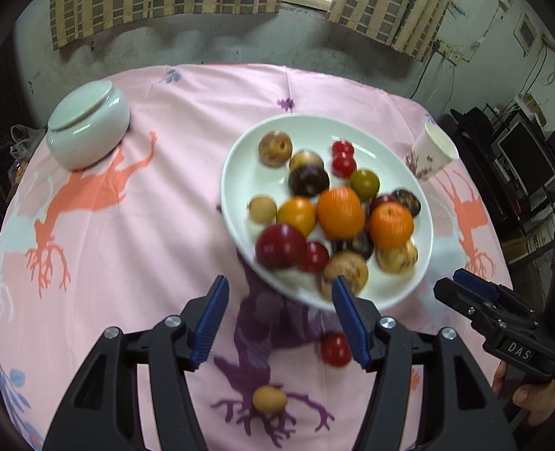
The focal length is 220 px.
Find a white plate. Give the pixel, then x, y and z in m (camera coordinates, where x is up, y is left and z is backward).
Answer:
[240,167], at (0.063, 0.040, -0.231)

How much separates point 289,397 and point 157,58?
41.55 inches

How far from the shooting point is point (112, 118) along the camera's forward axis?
0.203m

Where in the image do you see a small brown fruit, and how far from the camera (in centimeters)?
[269,399], 13.6 centimeters

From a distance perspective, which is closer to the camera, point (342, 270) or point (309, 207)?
point (342, 270)

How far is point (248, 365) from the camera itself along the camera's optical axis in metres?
0.161

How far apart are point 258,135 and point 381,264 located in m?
0.201

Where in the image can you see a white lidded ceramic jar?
[87, 124]

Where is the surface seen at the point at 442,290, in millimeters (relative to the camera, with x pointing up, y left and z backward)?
(-50, -126, -130)

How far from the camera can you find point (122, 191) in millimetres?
207

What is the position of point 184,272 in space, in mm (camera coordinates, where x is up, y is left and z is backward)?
(-43, 85, -187)

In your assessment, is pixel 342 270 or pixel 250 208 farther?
pixel 250 208

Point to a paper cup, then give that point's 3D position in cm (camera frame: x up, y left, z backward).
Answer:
(432, 151), at (10.4, -22.1, -24.5)

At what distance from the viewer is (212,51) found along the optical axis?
2.099ft

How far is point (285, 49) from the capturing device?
0.678 metres

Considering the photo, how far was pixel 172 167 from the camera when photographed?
0.758 feet

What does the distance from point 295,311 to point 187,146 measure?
8.97 inches

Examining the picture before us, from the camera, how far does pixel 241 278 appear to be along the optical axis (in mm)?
195

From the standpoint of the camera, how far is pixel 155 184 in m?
0.219

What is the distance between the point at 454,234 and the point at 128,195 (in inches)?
17.78

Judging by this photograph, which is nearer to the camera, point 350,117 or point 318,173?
point 318,173

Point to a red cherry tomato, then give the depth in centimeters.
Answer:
[336,349], 16.1 centimeters
